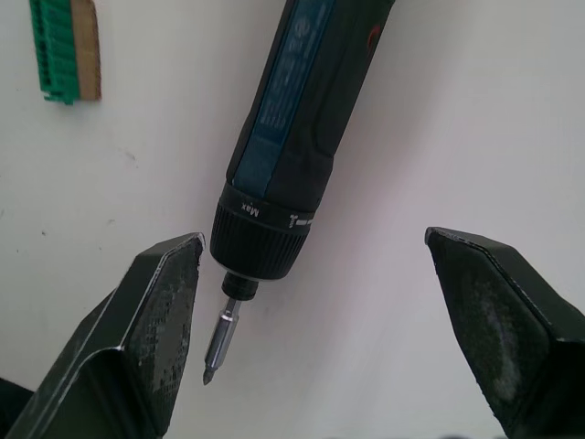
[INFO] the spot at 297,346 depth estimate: 15.9 centimetres
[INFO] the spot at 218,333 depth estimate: 13.8 centimetres
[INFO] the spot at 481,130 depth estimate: 13.6 centimetres
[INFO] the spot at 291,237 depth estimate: 12.8 centimetres
